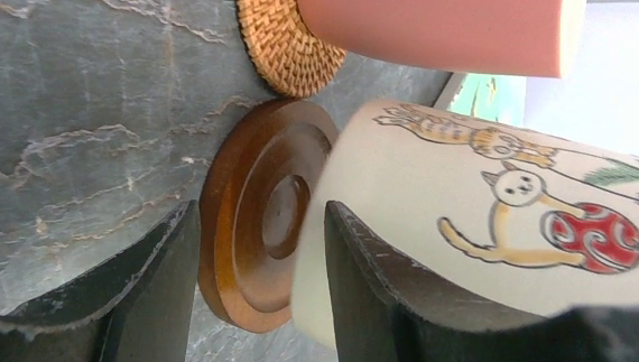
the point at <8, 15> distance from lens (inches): 4.4
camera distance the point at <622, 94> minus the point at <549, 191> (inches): 22.8
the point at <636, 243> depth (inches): 5.5
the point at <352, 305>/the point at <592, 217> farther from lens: point at <592, 217>
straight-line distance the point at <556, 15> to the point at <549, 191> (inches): 2.1
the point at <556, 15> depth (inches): 6.0
